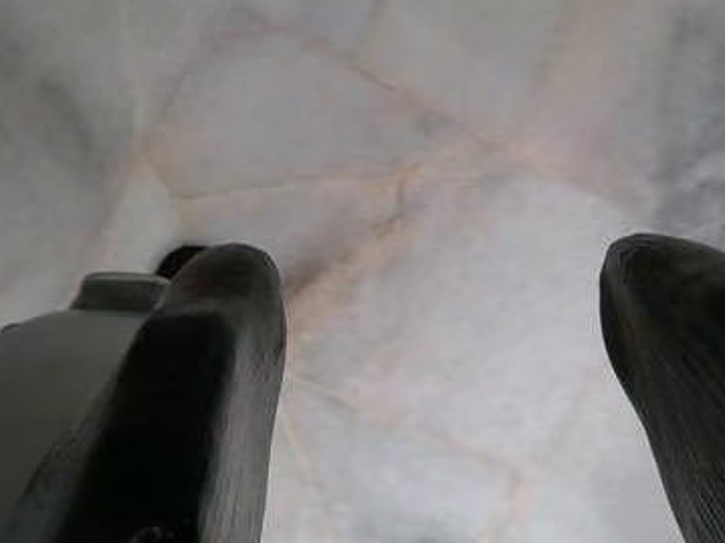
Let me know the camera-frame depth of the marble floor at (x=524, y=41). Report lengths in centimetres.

around 65.5cm

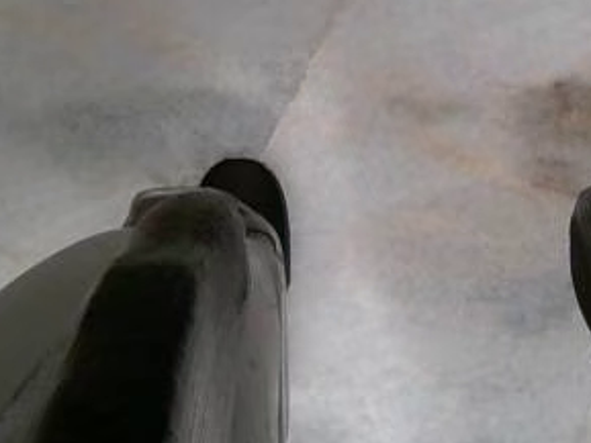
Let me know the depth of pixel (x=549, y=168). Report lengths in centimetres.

around 63.3cm

